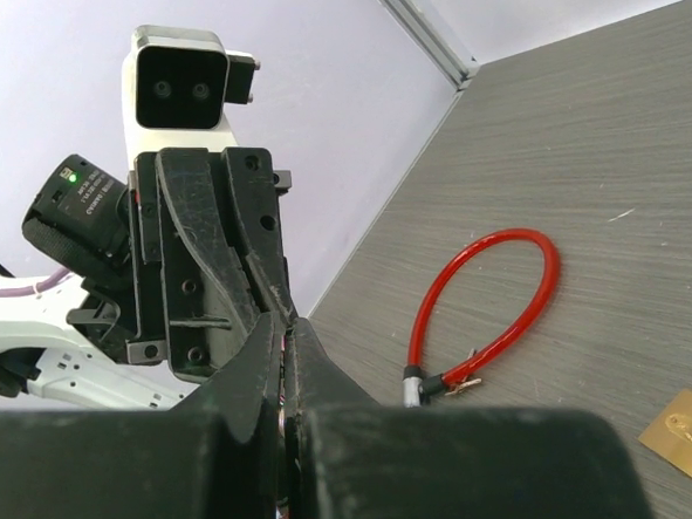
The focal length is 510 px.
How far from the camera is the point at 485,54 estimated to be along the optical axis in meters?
0.97

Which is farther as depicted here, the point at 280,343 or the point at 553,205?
the point at 553,205

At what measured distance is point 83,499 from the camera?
29 mm

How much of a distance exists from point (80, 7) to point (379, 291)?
60.4 centimetres

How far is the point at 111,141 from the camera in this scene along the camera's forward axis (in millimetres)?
745

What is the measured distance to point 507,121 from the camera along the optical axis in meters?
0.78

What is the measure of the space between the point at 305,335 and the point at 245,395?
3.8cm

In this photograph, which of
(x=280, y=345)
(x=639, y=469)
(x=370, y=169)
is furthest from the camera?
(x=370, y=169)

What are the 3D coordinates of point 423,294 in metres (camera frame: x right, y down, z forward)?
(0.098, 0.046, 0.675)

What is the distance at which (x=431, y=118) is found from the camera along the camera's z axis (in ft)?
3.43

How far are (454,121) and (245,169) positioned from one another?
29.30 inches

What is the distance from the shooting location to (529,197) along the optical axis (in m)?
0.64

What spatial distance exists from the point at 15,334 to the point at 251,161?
312mm

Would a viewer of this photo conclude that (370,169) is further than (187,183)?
Yes

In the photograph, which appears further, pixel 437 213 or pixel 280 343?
pixel 437 213

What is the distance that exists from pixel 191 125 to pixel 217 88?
2.2 cm

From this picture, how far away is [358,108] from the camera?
3.154ft

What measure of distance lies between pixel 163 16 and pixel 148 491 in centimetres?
87.6

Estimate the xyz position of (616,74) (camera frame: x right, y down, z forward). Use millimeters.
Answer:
(335, -231, 670)

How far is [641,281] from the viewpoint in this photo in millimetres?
472

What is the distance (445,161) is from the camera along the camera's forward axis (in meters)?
0.84

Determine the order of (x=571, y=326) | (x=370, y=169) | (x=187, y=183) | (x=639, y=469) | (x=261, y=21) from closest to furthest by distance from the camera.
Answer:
(x=187, y=183), (x=639, y=469), (x=571, y=326), (x=261, y=21), (x=370, y=169)

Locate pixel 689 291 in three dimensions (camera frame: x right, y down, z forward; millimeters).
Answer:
(276, 26, 438)
